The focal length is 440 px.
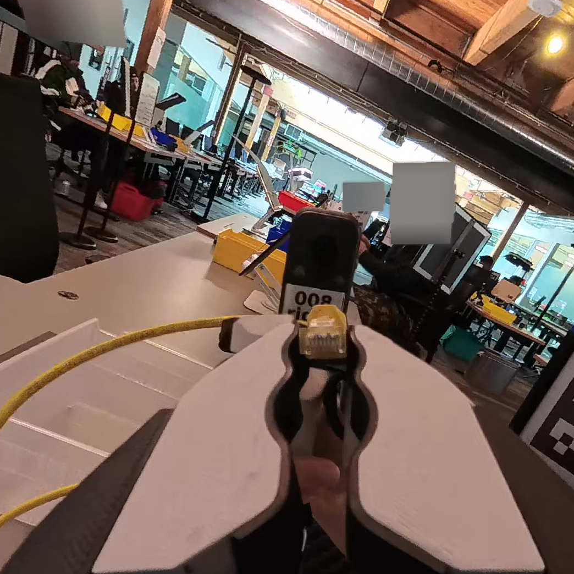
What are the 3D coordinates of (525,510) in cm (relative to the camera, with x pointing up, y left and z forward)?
(-3.7, -3.9, 6.3)

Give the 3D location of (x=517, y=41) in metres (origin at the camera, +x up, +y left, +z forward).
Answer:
(2.628, -2.616, 5.261)

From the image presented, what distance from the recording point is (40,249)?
1.174 metres

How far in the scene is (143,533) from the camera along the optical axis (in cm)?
6.6

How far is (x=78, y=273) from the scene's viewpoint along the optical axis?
1.025 m

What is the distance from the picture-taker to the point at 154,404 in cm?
53.3

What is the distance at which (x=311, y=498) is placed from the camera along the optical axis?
0.241 m

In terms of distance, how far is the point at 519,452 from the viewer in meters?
0.075

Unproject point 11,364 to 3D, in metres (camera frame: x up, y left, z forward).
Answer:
(-0.073, 0.229, 0.392)

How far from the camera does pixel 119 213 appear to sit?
186.89 inches

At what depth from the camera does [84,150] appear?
4.648 metres

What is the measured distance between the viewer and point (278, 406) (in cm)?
9.4
